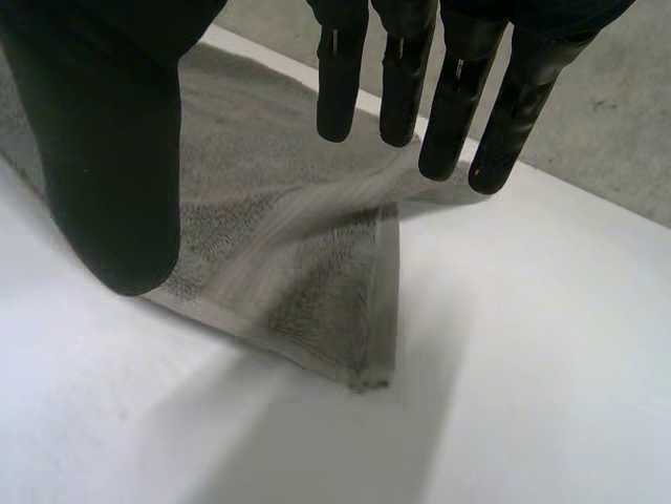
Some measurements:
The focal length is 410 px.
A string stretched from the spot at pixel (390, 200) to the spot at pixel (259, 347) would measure twenty-two centimetres.
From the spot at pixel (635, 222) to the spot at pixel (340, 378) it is fifty centimetres.
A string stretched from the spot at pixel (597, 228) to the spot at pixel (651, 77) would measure twenty centimetres.
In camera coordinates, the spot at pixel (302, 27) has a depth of sixty-eight centimetres.
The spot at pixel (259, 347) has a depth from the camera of twenty-nine centimetres.
